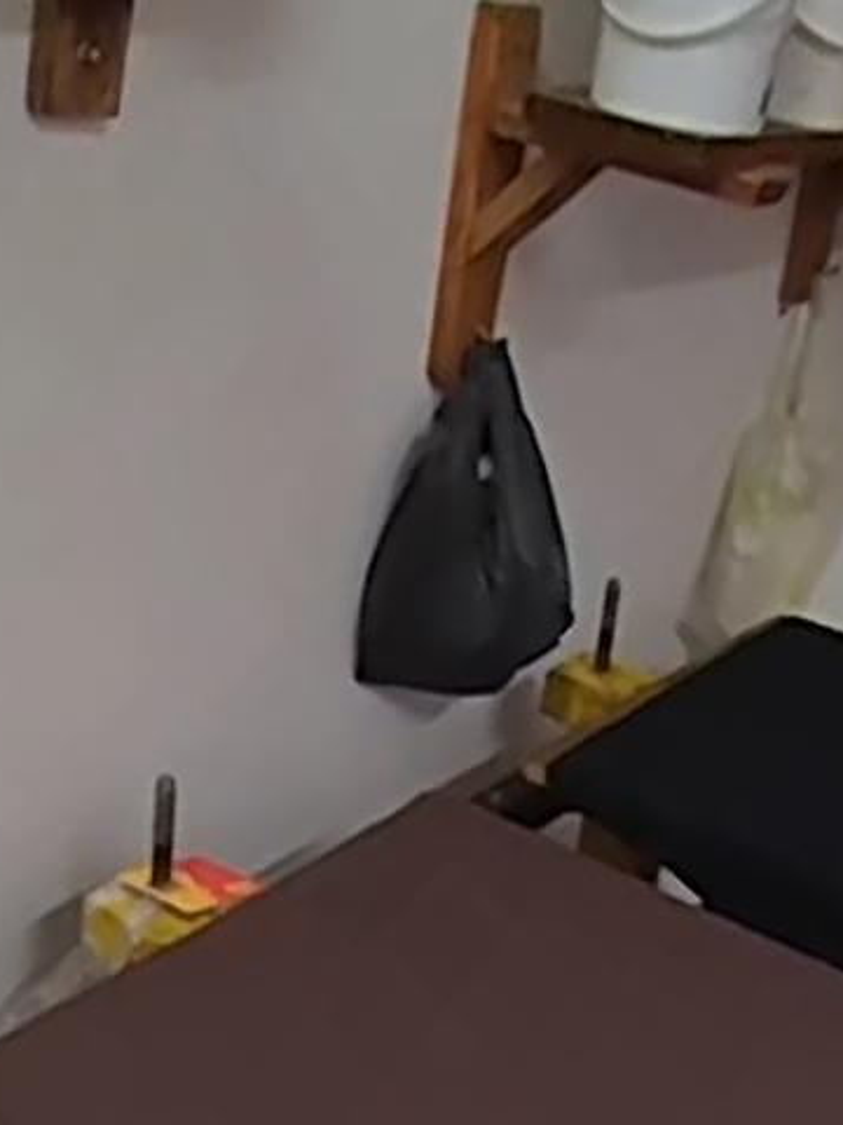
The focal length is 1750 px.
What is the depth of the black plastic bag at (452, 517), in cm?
124.1
